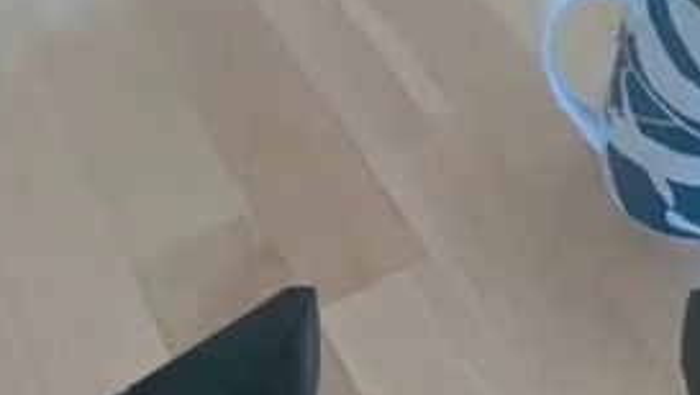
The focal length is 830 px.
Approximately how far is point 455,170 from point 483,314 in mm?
64

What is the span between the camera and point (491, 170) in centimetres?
32.5

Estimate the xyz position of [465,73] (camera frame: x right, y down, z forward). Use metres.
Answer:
(0.050, -0.054, 0.357)

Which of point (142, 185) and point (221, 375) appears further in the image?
point (142, 185)

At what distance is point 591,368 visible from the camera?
27.4cm

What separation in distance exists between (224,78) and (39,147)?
7.6cm

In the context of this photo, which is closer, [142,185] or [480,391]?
[480,391]

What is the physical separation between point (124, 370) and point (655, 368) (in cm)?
17.6

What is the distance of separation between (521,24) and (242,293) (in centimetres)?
18.3

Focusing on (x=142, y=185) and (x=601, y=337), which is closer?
(x=601, y=337)

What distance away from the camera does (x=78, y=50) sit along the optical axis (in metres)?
0.36

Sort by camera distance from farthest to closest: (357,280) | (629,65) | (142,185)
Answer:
(142,185) > (357,280) > (629,65)

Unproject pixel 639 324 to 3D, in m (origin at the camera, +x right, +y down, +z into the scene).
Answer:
(0.102, 0.045, 0.284)

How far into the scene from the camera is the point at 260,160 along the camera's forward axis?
0.33 meters

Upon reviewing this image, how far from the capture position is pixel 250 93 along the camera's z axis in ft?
1.14

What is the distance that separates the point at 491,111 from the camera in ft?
1.13

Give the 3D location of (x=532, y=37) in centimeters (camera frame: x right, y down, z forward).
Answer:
(8.3, -7.2, 37.1)

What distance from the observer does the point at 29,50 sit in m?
0.36

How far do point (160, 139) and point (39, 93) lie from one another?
5.5 cm

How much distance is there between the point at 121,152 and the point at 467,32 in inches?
6.23

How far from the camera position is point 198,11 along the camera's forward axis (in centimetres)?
37.6

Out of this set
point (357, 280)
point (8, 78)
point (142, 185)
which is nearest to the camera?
point (357, 280)

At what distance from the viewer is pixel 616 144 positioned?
0.29 m
